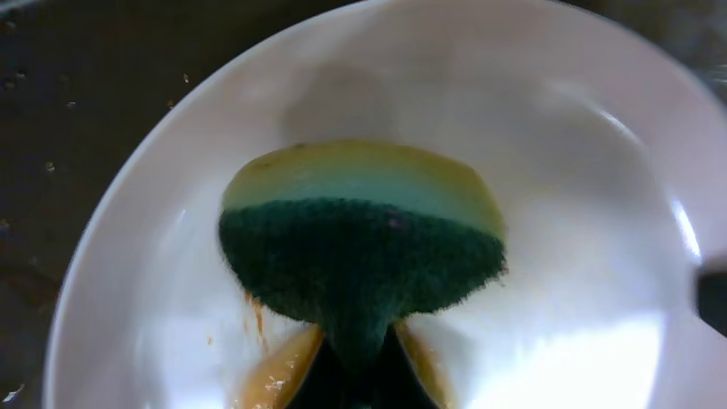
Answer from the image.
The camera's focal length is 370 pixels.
What's the distance from my viewpoint to the point at x=21, y=195? Tell me briefly. -> 98 mm.
Measure the point at x=453, y=344 to the point at x=261, y=115, straight line. Tell me briefly. -> I get 88 mm.
What's the range from the camera to the point at x=536, y=128? Tell me briefly. -> Depth: 110 mm.
how far apart the point at x=593, y=367 and the point at x=536, y=128
Tell me briefly. -> approx 82 mm
Can you tell me whether the point at x=47, y=31 or the point at x=593, y=367 is closer to the camera? Tell me briefly. -> The point at x=47, y=31 is closer.
Please give distance of the point at x=247, y=341 from the point at x=47, y=31. Tell me briefly. -> My estimate is 98 mm.
Need depth of the point at x=247, y=341 from the camera. Tell me briefly. -> That's 105 mm.
